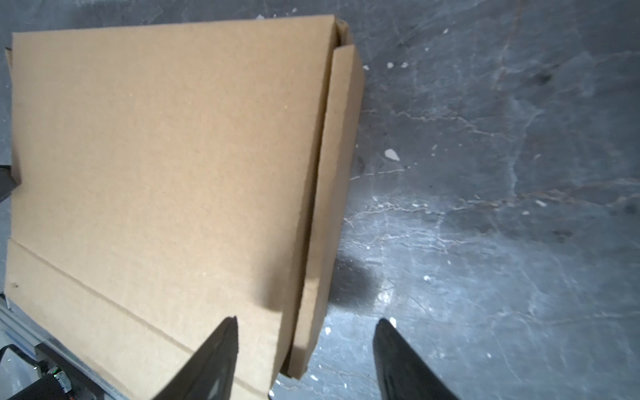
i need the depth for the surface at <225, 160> 10.8 cm
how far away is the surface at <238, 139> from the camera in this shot 10.5 cm
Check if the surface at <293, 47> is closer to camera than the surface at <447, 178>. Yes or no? Yes
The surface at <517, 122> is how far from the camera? 11.1 cm
